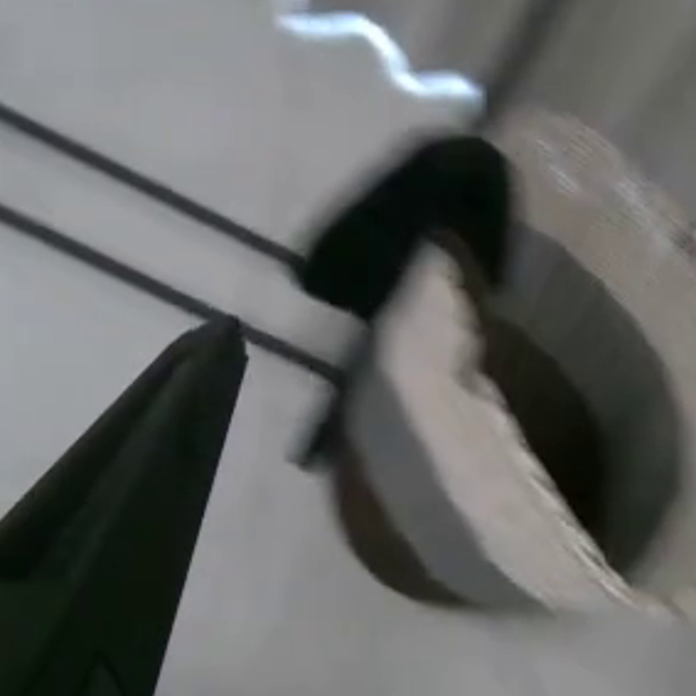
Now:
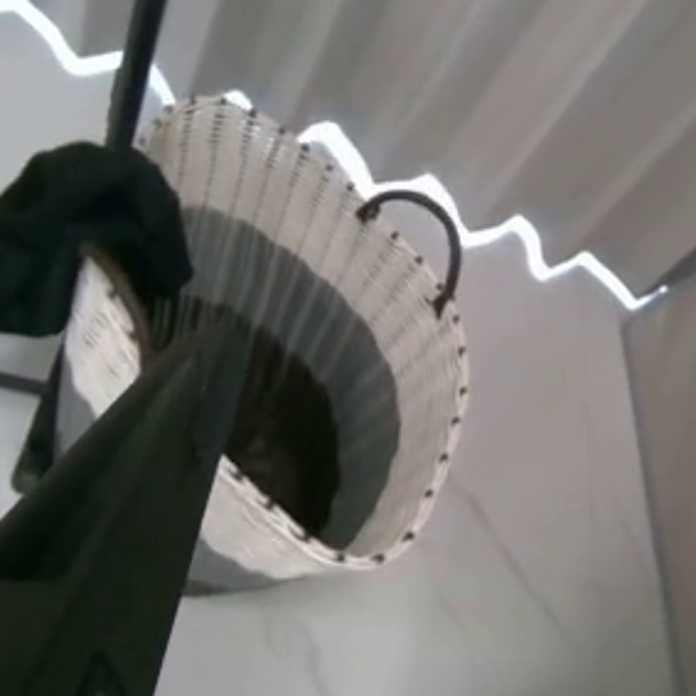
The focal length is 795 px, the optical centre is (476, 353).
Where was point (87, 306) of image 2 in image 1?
[424, 294]
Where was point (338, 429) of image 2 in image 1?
[607, 466]
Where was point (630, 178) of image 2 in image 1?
out of view
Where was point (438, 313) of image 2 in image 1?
out of view
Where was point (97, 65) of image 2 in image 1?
[422, 87]
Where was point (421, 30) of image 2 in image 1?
out of view
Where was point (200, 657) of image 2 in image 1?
[431, 668]
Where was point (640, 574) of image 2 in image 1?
out of view
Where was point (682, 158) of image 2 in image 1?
out of view
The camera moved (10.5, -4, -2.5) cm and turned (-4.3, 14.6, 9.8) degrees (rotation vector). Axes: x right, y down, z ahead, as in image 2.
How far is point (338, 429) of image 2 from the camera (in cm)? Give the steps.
In image 1: (607, 466)
Lens distortion: small
Corrected for the turn = (607, 466) rotated by (4.3, -14.6, -9.8) degrees = (416, 398)
Parallax in x = 416 - 338 = 78 px
Pixels from centre = 416 - 476 = -60 px
Depth = (focal length * move right - pixels from centre * move ahead) / parallax = (795 * 10.5 - (-60) * (-2.5)) / 78 = (8347.5 - 150) / 78 = 8197.5 / 78 = 105.1 cm
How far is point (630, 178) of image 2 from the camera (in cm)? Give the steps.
In image 1: out of view, so can't triangulate
Depth by eye ~ 154.9 cm
